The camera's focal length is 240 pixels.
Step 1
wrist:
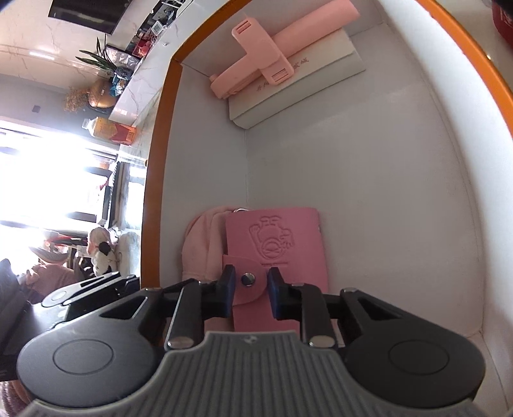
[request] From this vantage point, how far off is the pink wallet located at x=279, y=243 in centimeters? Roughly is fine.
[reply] 17 cm
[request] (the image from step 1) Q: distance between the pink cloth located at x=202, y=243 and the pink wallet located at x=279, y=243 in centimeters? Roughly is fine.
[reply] 5 cm
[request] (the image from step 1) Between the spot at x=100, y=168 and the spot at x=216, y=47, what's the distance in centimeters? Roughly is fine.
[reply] 294 cm
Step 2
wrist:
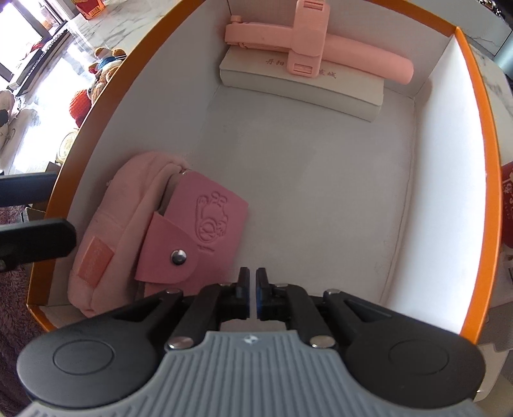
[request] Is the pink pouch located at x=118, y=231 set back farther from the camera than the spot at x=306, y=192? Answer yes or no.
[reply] No
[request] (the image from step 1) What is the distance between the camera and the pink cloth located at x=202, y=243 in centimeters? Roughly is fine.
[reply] 17 cm
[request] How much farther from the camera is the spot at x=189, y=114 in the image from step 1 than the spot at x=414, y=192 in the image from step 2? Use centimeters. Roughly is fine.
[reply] 6 cm
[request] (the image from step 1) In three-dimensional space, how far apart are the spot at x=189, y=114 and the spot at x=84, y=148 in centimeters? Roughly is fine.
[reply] 297 cm
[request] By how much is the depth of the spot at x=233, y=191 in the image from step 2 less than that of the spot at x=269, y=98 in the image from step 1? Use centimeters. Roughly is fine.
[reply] 3 cm
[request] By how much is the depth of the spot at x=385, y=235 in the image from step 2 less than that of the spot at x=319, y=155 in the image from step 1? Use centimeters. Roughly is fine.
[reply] 4 cm
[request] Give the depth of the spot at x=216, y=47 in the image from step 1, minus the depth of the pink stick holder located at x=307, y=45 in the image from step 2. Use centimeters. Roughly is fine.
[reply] 4 cm
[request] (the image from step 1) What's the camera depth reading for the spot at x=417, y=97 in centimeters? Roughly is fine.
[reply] 14 cm
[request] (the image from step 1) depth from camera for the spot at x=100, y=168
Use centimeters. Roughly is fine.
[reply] 247 cm
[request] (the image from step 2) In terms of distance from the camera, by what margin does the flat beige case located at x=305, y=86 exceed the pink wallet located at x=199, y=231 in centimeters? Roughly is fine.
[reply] 4 cm
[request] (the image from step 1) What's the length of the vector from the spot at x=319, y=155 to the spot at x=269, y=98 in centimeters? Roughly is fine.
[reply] 8 cm
